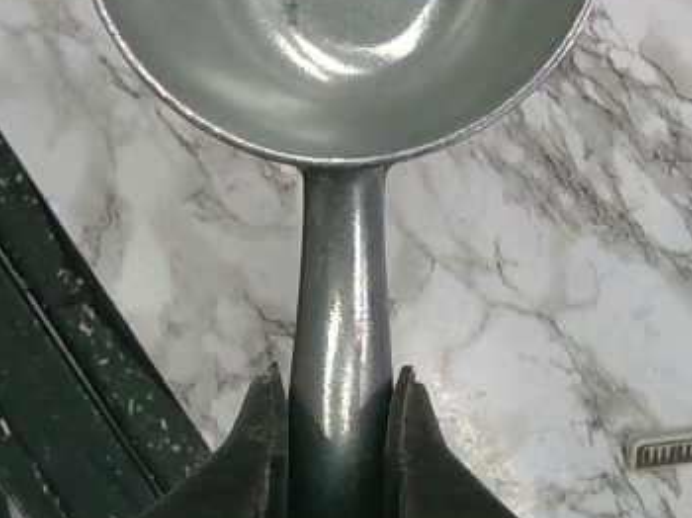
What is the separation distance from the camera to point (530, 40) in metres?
0.13

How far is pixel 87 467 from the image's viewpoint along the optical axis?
41.0 centimetres

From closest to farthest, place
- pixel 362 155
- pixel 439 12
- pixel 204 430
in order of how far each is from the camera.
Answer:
pixel 362 155
pixel 439 12
pixel 204 430

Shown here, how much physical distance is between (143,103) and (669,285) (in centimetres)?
32.1

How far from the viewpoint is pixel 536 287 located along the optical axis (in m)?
0.45

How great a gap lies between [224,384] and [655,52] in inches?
12.76

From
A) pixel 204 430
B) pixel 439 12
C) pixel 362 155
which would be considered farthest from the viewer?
pixel 204 430

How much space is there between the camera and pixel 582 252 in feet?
1.48

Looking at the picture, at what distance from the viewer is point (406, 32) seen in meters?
0.15

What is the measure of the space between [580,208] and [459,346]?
110 millimetres

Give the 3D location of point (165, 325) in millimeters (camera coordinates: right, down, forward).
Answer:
(-97, 36, 423)

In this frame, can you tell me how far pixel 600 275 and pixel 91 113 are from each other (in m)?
0.30

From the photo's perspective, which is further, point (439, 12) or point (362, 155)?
point (439, 12)

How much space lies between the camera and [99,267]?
1.382 ft

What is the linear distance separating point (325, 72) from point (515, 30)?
37mm

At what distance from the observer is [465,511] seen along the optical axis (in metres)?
0.08

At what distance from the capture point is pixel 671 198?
1.513 ft

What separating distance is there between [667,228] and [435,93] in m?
0.37

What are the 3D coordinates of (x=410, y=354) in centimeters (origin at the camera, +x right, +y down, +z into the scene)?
(3.6, 5.4, 43.5)

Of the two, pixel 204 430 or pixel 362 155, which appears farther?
pixel 204 430

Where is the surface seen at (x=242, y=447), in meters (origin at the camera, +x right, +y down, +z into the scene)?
(-0.014, 0.025, 0.104)

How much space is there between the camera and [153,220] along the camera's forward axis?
0.43 metres

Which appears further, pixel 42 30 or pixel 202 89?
pixel 42 30
